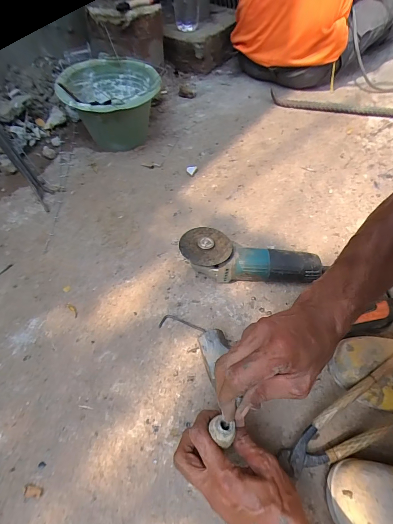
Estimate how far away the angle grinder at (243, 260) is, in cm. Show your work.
Opposite edges: (178, 242), (319, 277)
Actual size ~ 27.5 cm
Size in pixels = sqrt((319 - 178)**2 + (277 - 242)**2) = 145 px
Focal length ~ 290 px
Distance from the camera = focal length * actual size / size in pixels = 290 * 27.5 / 145 = 55.0 cm
